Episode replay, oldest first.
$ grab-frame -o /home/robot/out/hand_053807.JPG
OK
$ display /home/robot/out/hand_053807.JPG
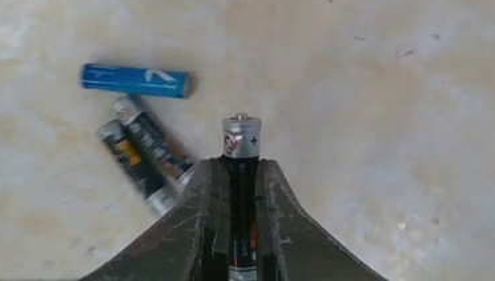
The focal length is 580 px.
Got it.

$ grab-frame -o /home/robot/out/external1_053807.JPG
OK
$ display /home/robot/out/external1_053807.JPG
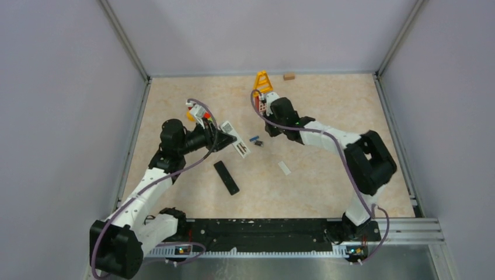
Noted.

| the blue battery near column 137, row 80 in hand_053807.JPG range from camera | 221 mm |
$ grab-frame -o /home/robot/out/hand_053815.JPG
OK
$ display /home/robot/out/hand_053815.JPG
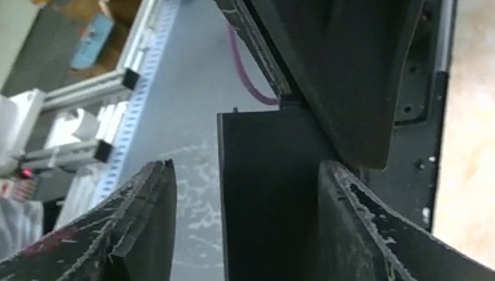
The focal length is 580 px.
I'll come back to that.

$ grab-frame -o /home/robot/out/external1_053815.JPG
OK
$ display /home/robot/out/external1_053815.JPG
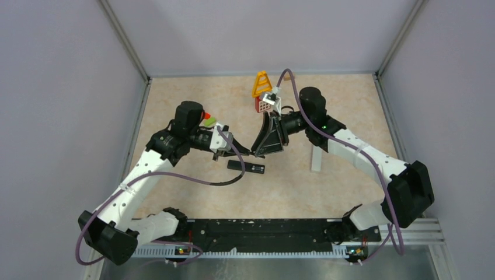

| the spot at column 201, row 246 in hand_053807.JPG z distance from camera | 91 mm |
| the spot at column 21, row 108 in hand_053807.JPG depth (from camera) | 236 mm |
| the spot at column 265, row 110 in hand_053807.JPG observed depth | 228 mm |
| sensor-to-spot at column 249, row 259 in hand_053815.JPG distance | 148 mm |
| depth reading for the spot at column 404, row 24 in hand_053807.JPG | 221 mm |
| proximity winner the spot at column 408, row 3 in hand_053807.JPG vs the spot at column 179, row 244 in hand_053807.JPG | The spot at column 179, row 244 in hand_053807.JPG |
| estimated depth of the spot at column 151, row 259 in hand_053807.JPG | 86 mm |
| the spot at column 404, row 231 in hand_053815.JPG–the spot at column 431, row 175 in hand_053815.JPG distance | 383 mm |
